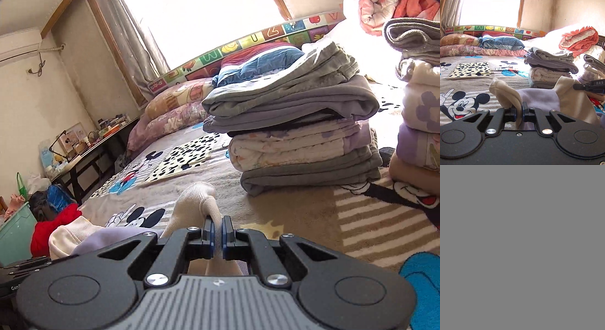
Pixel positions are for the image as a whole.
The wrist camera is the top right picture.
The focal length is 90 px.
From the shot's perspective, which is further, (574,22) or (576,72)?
(574,22)

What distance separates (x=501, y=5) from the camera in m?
1.159

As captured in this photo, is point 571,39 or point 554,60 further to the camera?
point 571,39

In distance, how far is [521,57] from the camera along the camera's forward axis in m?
1.129

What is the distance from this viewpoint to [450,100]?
27.0 centimetres

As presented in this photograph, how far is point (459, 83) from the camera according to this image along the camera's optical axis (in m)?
0.386

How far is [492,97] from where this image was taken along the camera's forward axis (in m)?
0.340

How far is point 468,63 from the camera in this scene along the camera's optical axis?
676mm

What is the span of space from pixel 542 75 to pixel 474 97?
311mm

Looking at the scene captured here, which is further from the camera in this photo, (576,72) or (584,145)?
(576,72)

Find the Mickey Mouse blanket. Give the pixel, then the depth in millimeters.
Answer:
(459, 101), 279 millimeters

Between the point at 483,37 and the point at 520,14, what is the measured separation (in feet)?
2.699

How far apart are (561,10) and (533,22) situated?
672mm

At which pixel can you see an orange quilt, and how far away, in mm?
(580, 38), 758 mm

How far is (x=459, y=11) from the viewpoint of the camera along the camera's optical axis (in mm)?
884

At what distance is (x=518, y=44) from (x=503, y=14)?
0.697 metres

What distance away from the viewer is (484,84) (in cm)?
41.2

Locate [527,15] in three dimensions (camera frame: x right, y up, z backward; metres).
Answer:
(0.106, 1.219, -1.407)

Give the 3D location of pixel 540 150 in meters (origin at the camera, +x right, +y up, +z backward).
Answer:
(0.010, -0.039, -0.044)
